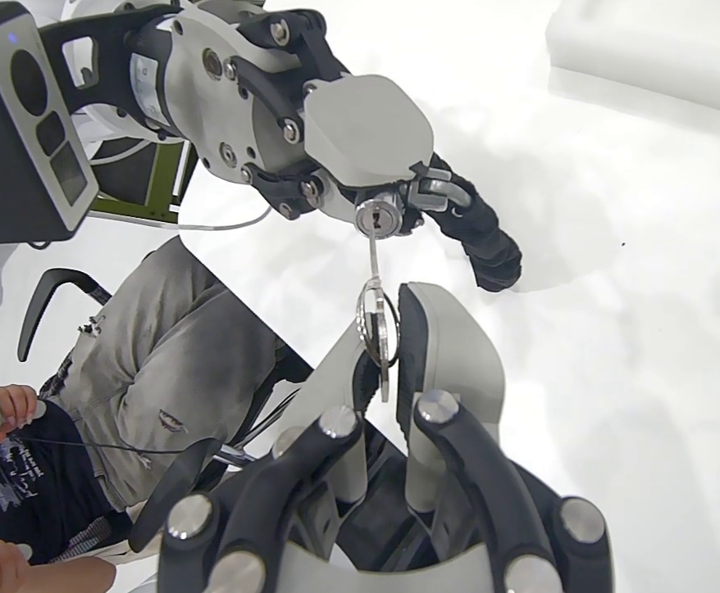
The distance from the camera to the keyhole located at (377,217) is 15.3 cm.
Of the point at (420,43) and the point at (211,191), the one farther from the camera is the point at (211,191).
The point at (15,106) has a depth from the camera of 11.4 cm.
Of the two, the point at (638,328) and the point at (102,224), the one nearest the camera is the point at (638,328).
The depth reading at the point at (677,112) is 30.0 cm.
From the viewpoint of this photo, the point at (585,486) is 33.2 cm away.
